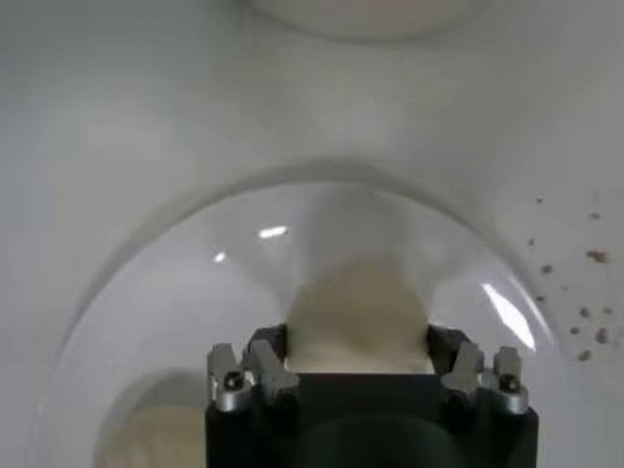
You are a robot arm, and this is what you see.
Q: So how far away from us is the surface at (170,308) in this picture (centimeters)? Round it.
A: about 26 cm
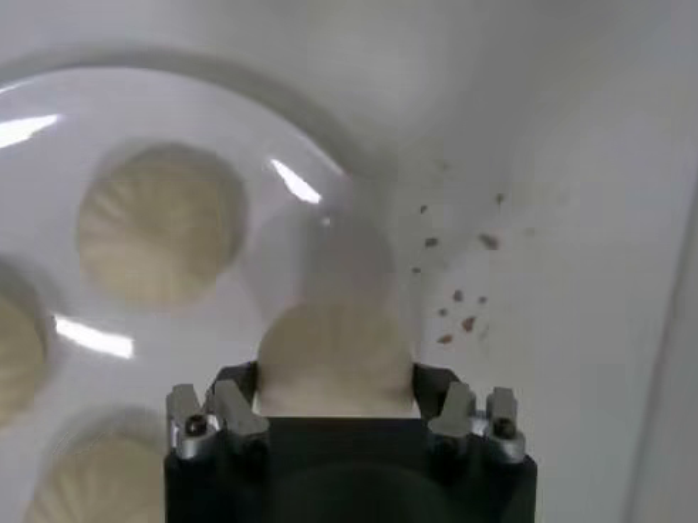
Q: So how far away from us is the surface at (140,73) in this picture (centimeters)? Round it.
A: about 25 cm
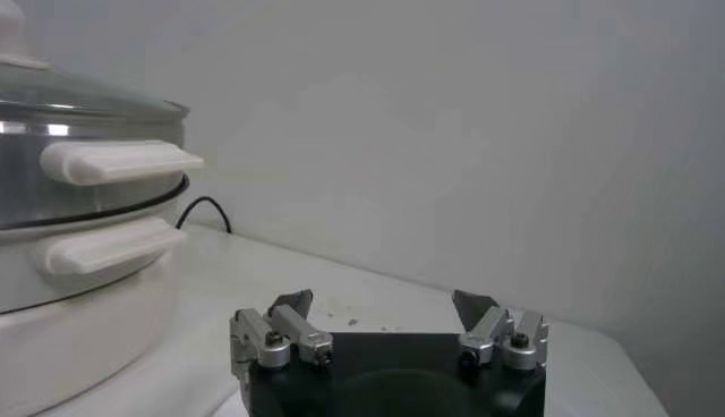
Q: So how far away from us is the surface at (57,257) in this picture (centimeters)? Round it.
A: about 22 cm
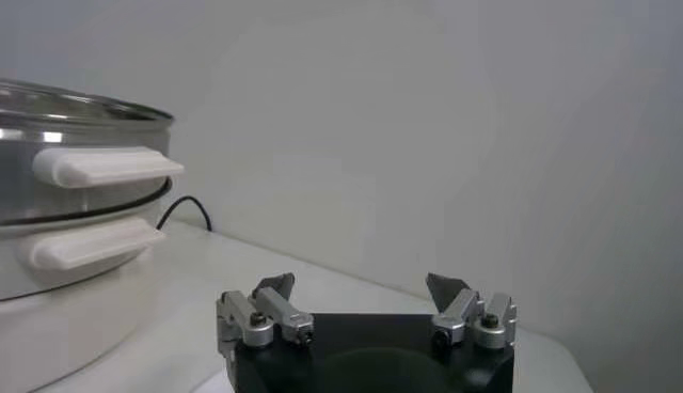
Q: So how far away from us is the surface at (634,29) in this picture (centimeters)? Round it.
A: about 42 cm
